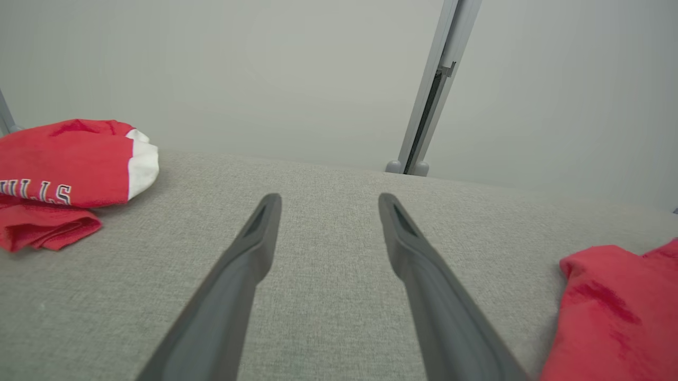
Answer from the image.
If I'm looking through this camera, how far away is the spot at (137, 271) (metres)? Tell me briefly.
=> From the viewpoint of this photo, the spot at (137, 271) is 0.182 m away.
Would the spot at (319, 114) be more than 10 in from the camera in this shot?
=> Yes
